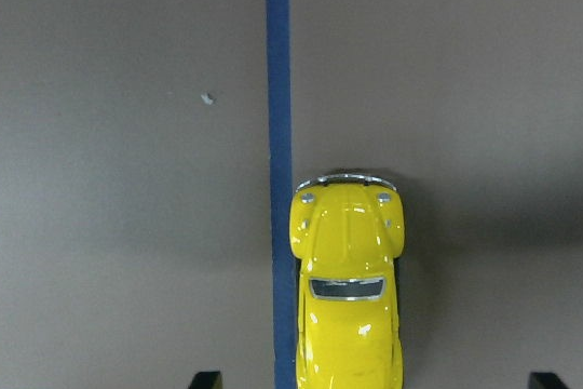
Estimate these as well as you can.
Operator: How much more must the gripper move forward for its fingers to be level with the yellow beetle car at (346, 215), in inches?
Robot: 1.5 in.
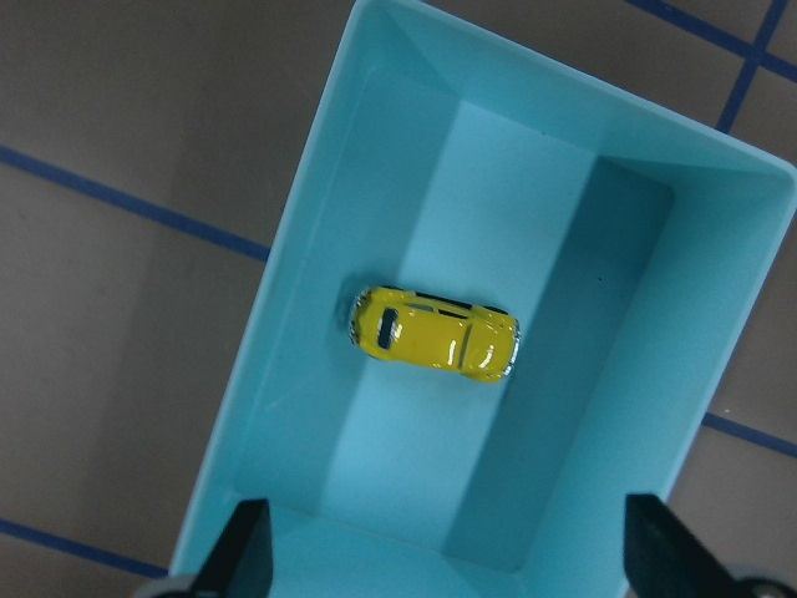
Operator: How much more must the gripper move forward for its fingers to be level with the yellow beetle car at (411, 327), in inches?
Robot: 7.9 in.
